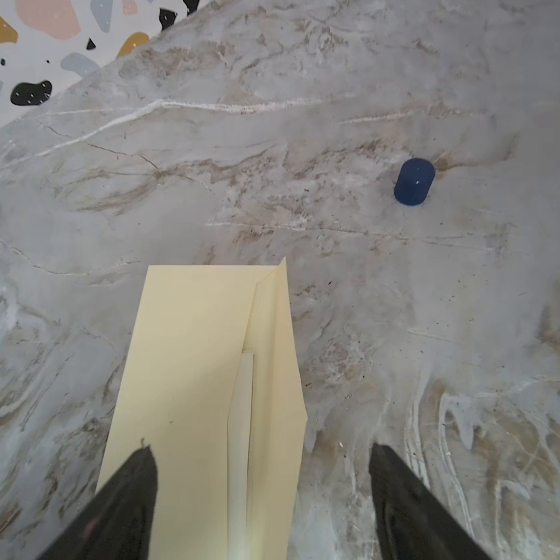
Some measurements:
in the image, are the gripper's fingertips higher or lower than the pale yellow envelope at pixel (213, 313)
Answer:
The gripper's fingertips are lower in the image.
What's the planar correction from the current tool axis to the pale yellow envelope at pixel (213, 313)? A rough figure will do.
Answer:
Aligning the claw with the pale yellow envelope at pixel (213, 313) in the gripper frame takes 0.04 metres to the left and 0.05 metres down.
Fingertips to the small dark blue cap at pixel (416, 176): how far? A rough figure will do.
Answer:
The gap between the jaw tips and the small dark blue cap at pixel (416, 176) is about 0.23 metres.
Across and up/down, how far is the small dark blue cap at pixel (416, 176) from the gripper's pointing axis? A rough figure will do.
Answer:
To center the small dark blue cap at pixel (416, 176) on the tool axis, the gripper moves 0.12 metres to the right and 0.04 metres up.
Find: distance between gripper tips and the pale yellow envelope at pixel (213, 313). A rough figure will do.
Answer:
The gap from the gripper tips to the pale yellow envelope at pixel (213, 313) is around 0.17 metres.
